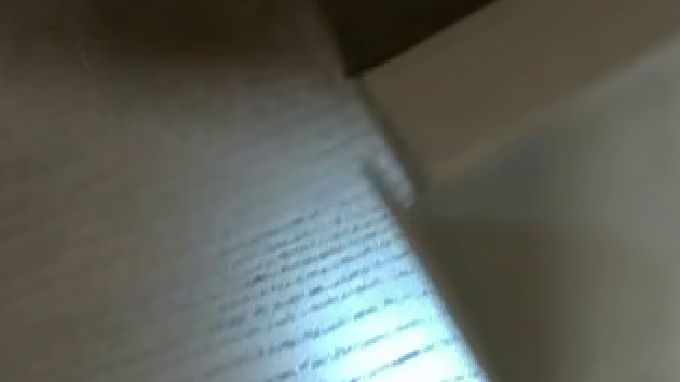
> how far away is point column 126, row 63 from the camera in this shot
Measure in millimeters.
158 mm.
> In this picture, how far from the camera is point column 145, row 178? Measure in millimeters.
165 mm.
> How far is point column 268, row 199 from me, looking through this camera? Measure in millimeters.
168 mm.
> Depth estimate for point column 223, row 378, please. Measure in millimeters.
179 mm.
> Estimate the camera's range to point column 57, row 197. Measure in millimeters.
165 mm.
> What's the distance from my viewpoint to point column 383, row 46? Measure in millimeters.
161 mm.
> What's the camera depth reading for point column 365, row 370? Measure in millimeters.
181 mm.
